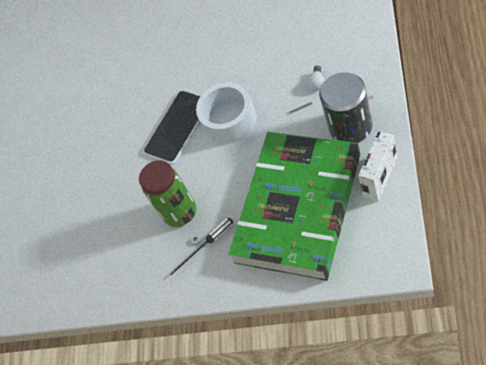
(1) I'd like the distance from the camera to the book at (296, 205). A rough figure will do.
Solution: 4 ft
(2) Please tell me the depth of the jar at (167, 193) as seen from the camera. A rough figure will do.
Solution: 4 ft
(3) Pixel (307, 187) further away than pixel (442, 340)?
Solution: Yes
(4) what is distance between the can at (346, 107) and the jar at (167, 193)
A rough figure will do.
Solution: 1 ft
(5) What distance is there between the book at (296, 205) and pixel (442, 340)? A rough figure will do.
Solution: 2 ft
